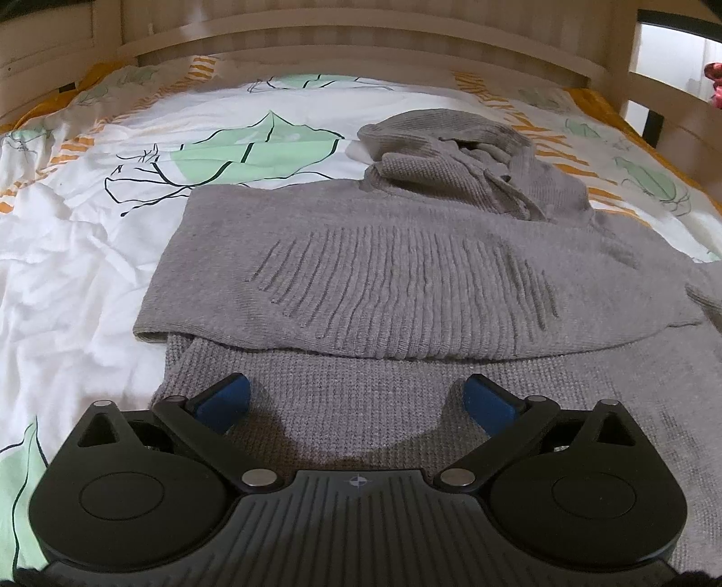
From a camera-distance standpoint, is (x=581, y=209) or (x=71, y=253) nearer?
(x=71, y=253)

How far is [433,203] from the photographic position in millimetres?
238

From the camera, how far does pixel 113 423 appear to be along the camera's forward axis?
0.07 meters

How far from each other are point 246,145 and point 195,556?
1.303 feet

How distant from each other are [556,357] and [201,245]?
0.20m

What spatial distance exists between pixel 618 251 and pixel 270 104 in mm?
534

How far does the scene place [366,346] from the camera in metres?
0.14

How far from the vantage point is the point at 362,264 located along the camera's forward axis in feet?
0.57

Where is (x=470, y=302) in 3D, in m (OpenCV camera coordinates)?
(0.055, 0.001, 0.157)

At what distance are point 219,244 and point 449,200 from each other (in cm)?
16.8

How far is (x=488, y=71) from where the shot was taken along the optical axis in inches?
32.62

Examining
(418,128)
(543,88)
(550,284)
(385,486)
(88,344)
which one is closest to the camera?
(385,486)

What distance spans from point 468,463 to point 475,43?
120.9 centimetres

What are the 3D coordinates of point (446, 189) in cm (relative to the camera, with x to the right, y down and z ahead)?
(6.7, -8.4, 23.7)

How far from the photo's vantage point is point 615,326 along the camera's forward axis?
14.8 centimetres

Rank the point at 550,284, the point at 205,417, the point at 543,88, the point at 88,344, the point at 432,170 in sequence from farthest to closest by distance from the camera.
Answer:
the point at 543,88 → the point at 432,170 → the point at 550,284 → the point at 88,344 → the point at 205,417

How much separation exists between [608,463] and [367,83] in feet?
2.42

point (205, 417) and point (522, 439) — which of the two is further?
point (205, 417)

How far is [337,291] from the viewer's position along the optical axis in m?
0.16

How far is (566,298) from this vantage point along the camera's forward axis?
0.533 ft

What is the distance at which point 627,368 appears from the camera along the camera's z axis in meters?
0.13

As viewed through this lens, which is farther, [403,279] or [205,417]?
[403,279]

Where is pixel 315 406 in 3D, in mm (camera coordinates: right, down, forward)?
(-16, 40, 123)
